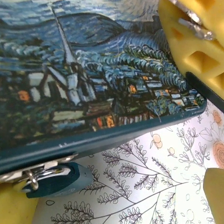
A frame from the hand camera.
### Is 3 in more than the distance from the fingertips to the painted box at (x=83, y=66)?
Yes

